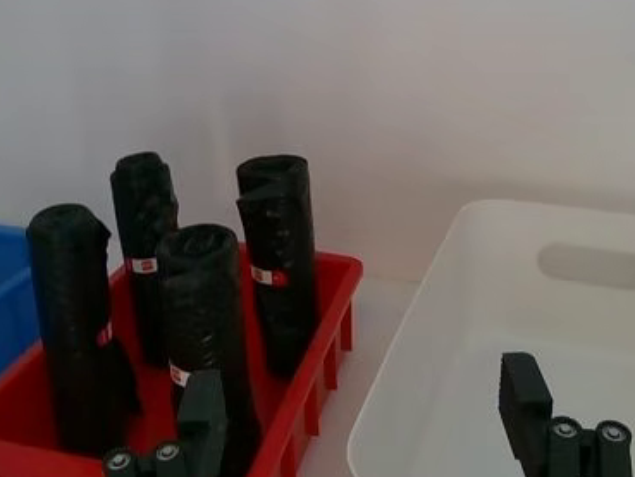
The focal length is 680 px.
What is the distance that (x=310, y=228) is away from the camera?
1.490 ft

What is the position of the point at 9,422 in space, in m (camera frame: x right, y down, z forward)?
(-0.175, 0.104, 0.405)

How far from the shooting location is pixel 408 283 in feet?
2.033

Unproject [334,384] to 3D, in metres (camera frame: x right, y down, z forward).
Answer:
(0.013, 0.102, 0.490)

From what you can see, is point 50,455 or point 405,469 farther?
point 405,469

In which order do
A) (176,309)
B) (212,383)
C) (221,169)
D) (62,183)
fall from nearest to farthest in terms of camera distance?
(212,383)
(176,309)
(221,169)
(62,183)

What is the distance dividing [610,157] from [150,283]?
0.355m

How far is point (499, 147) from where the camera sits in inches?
21.05

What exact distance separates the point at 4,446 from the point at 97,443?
0.074 meters

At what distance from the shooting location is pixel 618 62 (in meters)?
0.473

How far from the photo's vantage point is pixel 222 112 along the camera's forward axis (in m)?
0.605

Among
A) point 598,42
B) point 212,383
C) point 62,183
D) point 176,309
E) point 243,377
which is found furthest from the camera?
point 62,183

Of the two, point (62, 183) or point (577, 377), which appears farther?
point (62, 183)

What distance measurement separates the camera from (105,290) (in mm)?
395

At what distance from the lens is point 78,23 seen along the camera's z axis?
1.996ft

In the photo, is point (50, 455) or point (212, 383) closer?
point (212, 383)

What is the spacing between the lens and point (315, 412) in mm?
441

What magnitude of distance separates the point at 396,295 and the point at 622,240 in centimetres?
20.2

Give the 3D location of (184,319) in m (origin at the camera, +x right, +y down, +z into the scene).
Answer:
(-0.066, 0.040, 0.347)

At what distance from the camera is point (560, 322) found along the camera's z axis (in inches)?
20.13

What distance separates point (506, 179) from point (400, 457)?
0.847 ft

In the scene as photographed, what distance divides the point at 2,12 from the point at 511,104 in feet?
1.552

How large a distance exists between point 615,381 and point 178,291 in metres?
0.321
